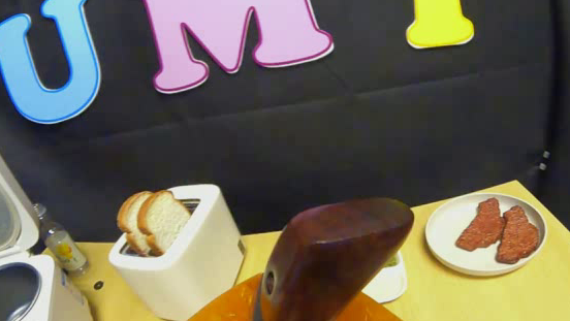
(1) whats closer to the camera the point at x=564, y=117 or the wooden spoon at x=323, y=265
Solution: the wooden spoon at x=323, y=265
(2) Distance between the point at x=519, y=149 and the wooden spoon at x=323, y=265 please
Answer in centimeters. Round it.
Solution: around 90 centimeters
(3) Straight-line distance, the point at x=368, y=259 to the point at x=529, y=203 in centimeters? Round it.
Solution: around 55 centimeters
(4) Looking at this photo, what's the depth of the point at x=529, y=203 in centimeters? Round it.
Solution: around 45 centimeters
(5) Please report the distance between the lens and the point at x=368, y=259. Answer in centimeters. Round it.
Solution: around 7 centimeters
(6) Tell me if the point at x=444, y=149 is beyond 50 centimeters from the camera. True or false?
Solution: true
